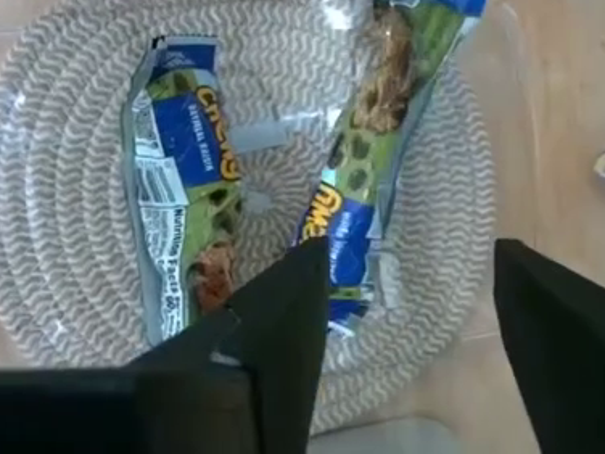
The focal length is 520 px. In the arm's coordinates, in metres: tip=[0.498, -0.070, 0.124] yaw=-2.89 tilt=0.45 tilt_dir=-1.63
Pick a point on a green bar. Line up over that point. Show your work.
Green bar: at (385, 116)
Spot straight below the gripper: (366, 240)
Error right in the image ~ 0.007 m
Error up in the image ~ 0.042 m
Image right, in the arm's axes = (cos(yaw), sin(yaw)) = (cos(-2.89), sin(-2.89)) = (-0.969, -0.249)
Image up, in the arm's axes = (-sin(yaw), cos(yaw)) = (0.249, -0.969)
Move = error right * image right + error up * image up = 0.007 * (-0.969, -0.249) + 0.042 * (0.249, -0.969) = (0.004, -0.042) m
Goal = tip + move = (0.498, -0.070) + (0.004, -0.042) = (0.502, -0.112) m
Distance to move = sqrt(0.004**2 + (-0.042)**2) = 0.042 m
Already lined up (within 0.02 m)? 0.042 >= 0.02, so no
